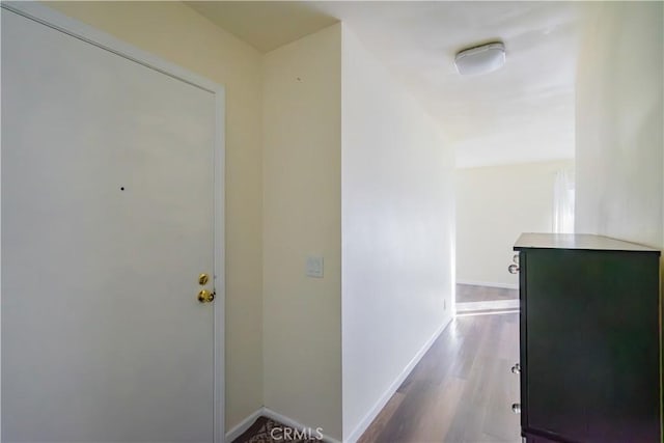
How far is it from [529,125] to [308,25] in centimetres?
287

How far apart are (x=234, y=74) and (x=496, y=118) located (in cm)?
268

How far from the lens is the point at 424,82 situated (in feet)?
7.90

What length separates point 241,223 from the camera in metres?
1.87

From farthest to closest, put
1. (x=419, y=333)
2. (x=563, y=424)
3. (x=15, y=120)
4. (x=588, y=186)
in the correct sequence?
(x=419, y=333), (x=588, y=186), (x=15, y=120), (x=563, y=424)

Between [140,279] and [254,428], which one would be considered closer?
[140,279]

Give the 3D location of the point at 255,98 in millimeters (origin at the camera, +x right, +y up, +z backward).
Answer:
(-491, 795, -1978)

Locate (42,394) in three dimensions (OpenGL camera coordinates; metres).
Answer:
(-1.04, -0.62, -1.10)

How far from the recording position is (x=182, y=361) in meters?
1.55

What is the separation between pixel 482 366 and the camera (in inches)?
108

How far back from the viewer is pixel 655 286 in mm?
778

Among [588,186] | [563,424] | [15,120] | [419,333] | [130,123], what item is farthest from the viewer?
[419,333]

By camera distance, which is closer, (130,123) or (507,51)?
(130,123)

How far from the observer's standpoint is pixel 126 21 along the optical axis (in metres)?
1.33

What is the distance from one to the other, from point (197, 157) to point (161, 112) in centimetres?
26

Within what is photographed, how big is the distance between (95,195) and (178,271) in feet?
1.63

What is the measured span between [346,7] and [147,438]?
89.8 inches

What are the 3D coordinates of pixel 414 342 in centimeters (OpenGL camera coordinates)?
(77, -113, -285)

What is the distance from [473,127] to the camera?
3.51 m

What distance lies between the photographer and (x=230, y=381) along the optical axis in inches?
71.1

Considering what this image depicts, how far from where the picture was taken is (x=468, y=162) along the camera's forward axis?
556 cm

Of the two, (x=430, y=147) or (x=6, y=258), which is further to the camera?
(x=430, y=147)

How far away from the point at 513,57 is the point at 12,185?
104 inches
